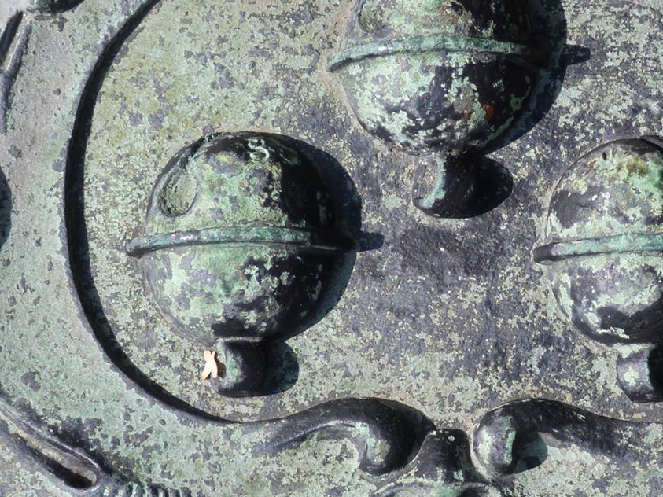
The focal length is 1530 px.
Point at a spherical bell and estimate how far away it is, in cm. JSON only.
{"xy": [642, 251], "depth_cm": 36.3}
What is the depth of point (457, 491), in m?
0.37
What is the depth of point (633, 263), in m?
0.36
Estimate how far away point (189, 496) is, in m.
0.38
